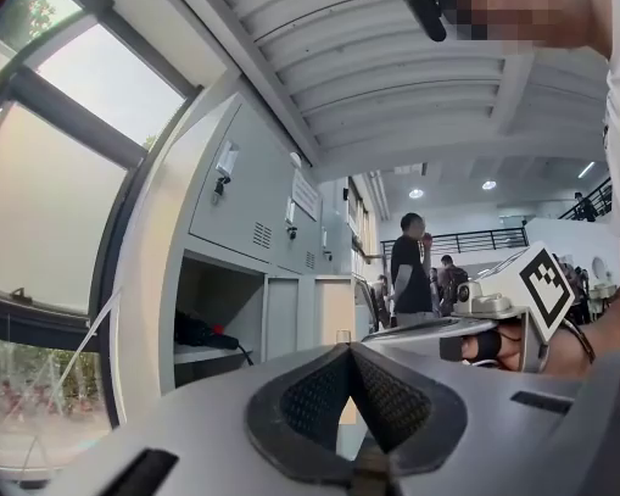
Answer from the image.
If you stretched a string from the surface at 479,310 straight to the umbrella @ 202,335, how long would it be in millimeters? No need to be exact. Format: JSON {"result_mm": 572}
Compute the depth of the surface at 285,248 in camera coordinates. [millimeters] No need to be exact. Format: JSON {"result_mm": 655}
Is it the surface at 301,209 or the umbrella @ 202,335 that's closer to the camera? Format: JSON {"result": "umbrella @ 202,335"}
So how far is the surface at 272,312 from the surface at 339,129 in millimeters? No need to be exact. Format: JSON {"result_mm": 1889}
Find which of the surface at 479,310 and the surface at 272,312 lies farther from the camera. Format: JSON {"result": "surface at 272,312"}
